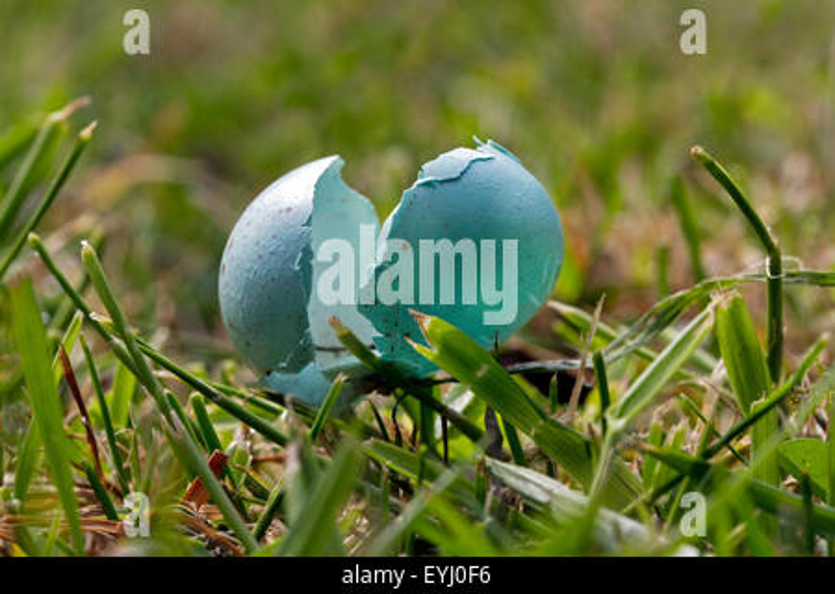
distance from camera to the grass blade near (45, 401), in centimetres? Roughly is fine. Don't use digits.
Fourteen centimetres
